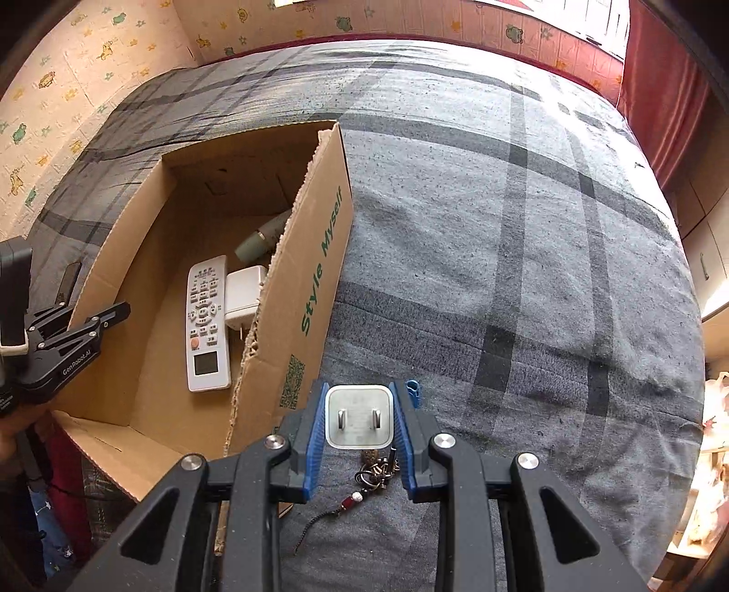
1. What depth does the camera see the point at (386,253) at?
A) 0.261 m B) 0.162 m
A
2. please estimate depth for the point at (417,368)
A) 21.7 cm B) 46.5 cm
A
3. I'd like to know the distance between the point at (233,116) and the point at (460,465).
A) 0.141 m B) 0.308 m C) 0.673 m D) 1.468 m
C
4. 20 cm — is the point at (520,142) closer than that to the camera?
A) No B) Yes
A
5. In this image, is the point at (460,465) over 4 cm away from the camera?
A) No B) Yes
B
